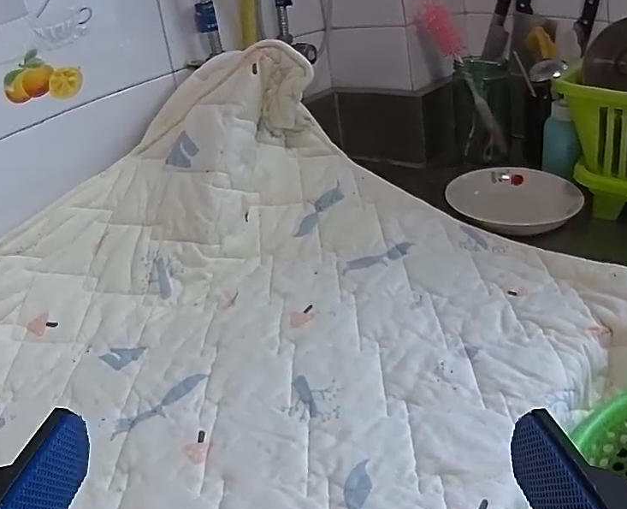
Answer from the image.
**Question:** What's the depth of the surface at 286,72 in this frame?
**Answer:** 58.0 centimetres

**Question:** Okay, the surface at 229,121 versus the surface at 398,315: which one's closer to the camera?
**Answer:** the surface at 398,315

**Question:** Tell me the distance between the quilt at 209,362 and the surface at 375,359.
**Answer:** 15.1 centimetres

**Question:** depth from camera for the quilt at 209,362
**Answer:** 47.3 centimetres

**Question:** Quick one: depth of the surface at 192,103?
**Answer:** 60.5 centimetres

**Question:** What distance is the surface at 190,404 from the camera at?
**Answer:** 42.7 centimetres

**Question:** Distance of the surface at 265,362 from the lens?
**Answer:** 46.6 centimetres

